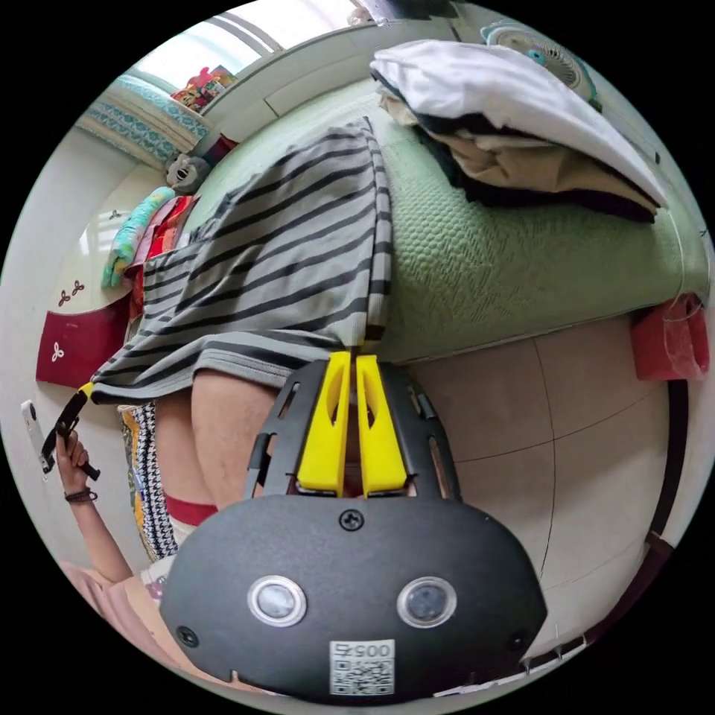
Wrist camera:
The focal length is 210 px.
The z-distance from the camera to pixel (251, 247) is 256mm.
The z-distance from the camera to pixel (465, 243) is 171mm.
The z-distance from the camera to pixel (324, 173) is 209mm.
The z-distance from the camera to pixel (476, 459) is 572mm.
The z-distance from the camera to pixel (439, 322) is 222mm.
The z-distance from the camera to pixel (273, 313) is 233mm.
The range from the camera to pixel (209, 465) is 178mm.
